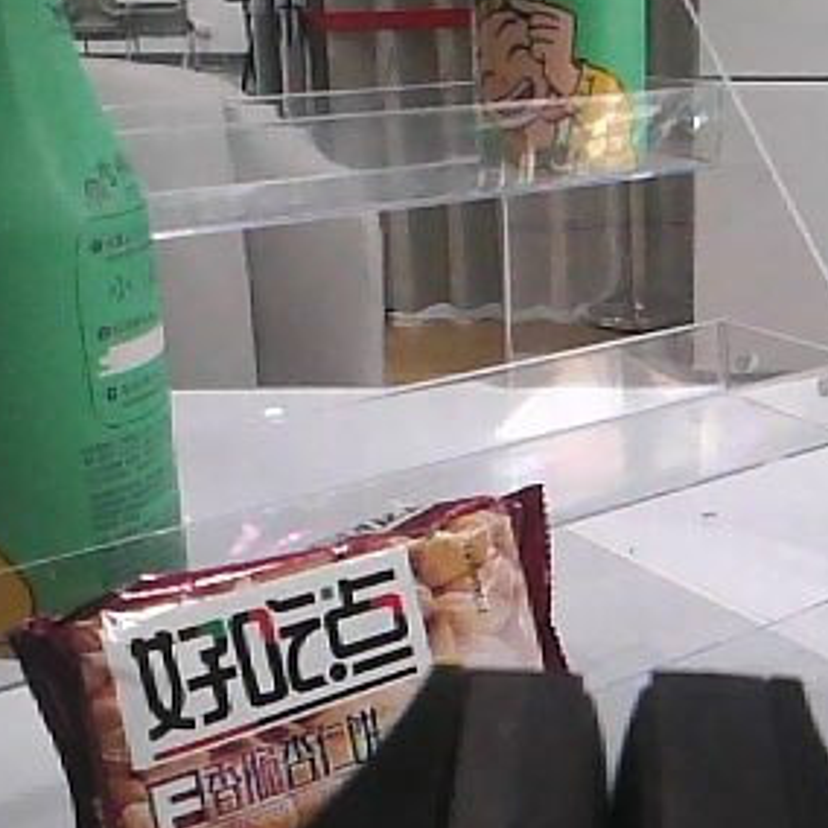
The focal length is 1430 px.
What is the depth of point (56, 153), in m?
0.339
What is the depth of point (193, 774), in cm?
33.7
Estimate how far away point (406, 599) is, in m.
0.372
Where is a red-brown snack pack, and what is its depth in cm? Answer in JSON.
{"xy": [211, 701], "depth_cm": 34.0}
